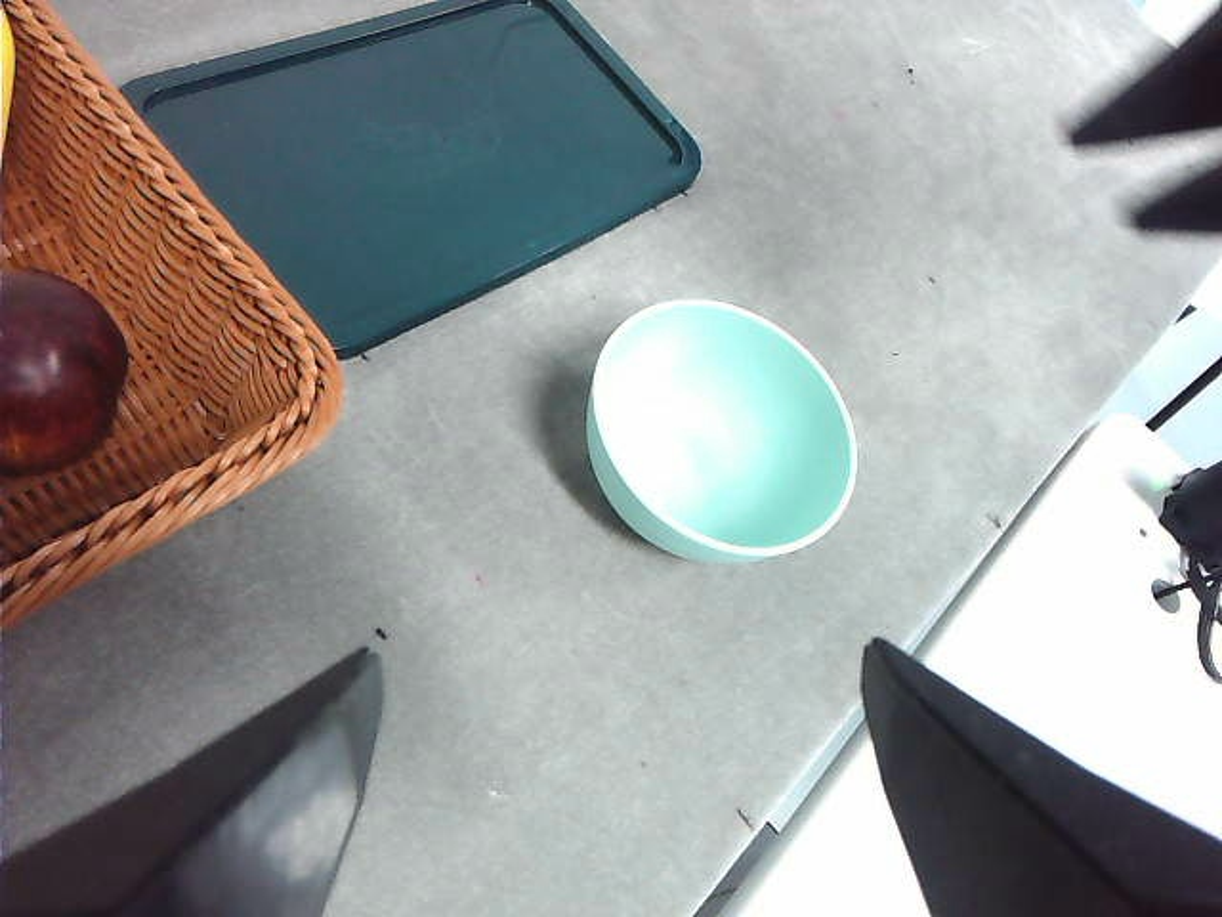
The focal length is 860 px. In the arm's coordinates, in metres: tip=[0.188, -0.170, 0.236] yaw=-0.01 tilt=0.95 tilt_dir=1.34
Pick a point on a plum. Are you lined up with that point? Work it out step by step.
Plum: at (56, 373)
Spot straight below the gripper: (445, 868)
Offset right in the image: about -0.142 m
Offset up in the image: about 0.127 m
Image right, in the arm's axes = (cos(yaw), sin(yaw)) = (cos(-0.01), sin(-0.01)) = (1.000, -0.010)
Image up, in the arm's axes = (-sin(yaw), cos(yaw)) = (0.010, 1.000)
Move = offset right * image right + offset up * image up = -0.142 * (1.000, -0.010) + 0.127 * (0.010, 1.000) = (-0.141, 0.128) m
Goal = tip + move = (0.188, -0.170) + (-0.141, 0.128) = (0.047, -0.042) m
Distance to move = sqrt((-0.141)^2 + 0.128^2) = 0.190 m
Lined up (within 0.02 m)? 0.190 >= 0.02, so no
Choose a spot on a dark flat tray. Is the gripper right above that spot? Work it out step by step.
Dark flat tray: at (411, 161)
Spot straight below the gripper: (445, 868)
Offset right in the image: about -0.053 m
Offset up in the image: about 0.314 m
Image right, in the arm's axes = (cos(yaw), sin(yaw)) = (cos(-0.01), sin(-0.01)) = (1.000, -0.010)
Image up, in the arm's axes = (-sin(yaw), cos(yaw)) = (0.010, 1.000)
Move = offset right * image right + offset up * image up = -0.053 * (1.000, -0.010) + 0.314 * (0.010, 1.000) = (-0.050, 0.315) m
Goal = tip + move = (0.188, -0.170) + (-0.050, 0.315) = (0.138, 0.145) m
Distance to move = sqrt((-0.050)^2 + 0.315^2) = 0.319 m
Lined up (within 0.02 m)? 0.319 >= 0.02, so no
